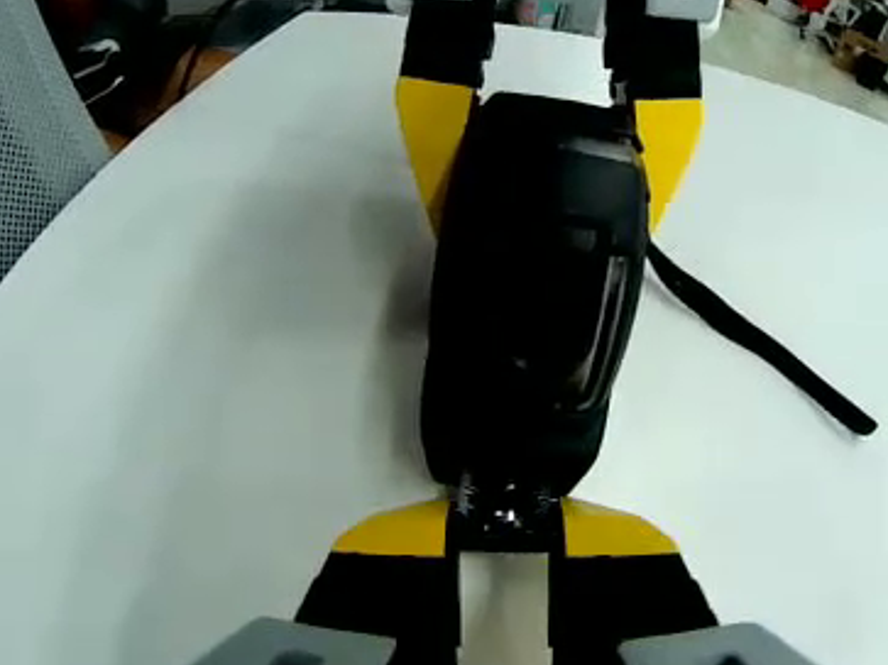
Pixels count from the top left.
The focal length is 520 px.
1. What width must the gripper clear to close on the tape measure (centimeters)?
4.5 centimetres
2. how long is the thing, the tape measure
Measure in centimeters.
8.9 centimetres
3. How far do you reckon the tape measure seen at (529, 292) is from the hook seen at (505, 512) (centimeters)?
5.2 centimetres
